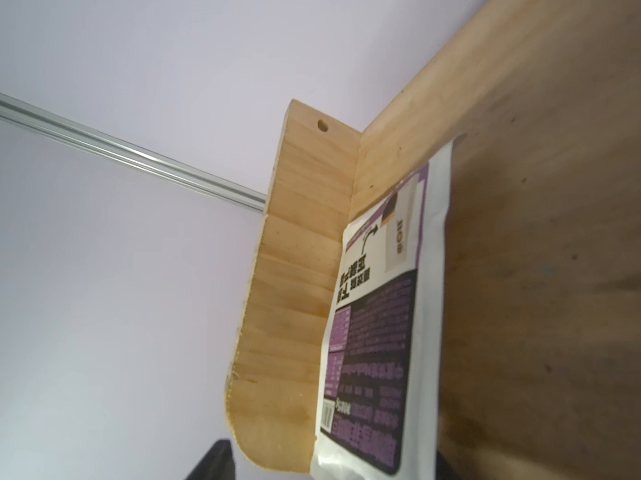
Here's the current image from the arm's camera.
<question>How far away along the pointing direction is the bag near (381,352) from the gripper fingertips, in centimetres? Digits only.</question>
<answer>1.2</answer>
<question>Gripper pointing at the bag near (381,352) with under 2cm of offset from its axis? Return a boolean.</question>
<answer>false</answer>
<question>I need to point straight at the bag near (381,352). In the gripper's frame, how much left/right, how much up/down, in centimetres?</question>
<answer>right: 2.2, up: 2.8</answer>
